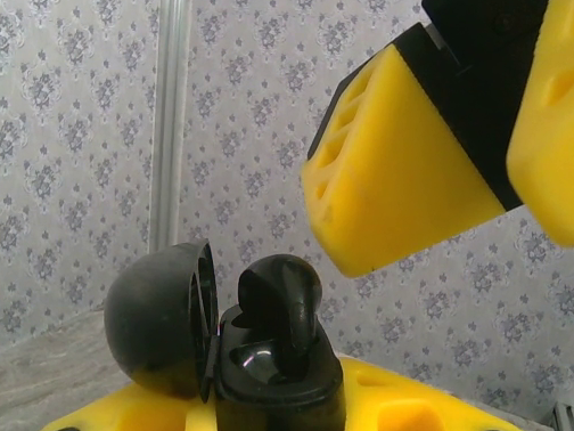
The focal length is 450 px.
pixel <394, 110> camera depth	11.5 centimetres.
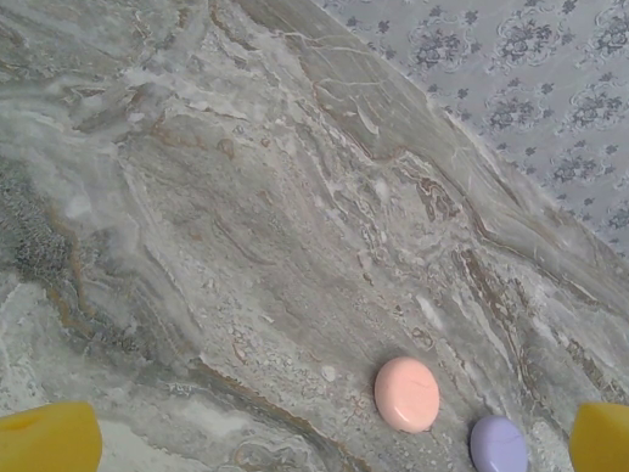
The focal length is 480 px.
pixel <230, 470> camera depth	24.7 centimetres.
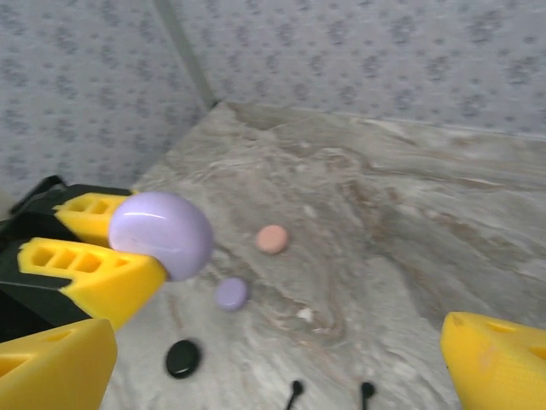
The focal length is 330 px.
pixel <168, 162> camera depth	79.2 centimetres.
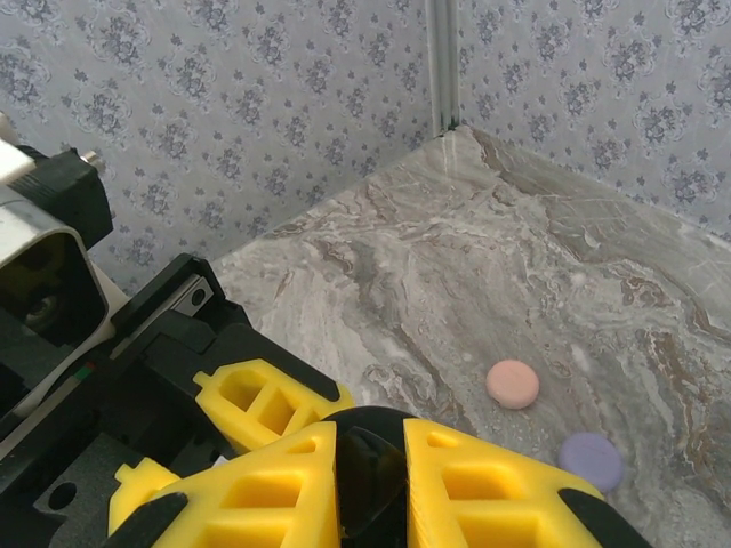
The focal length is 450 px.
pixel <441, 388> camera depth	46.1 centimetres.
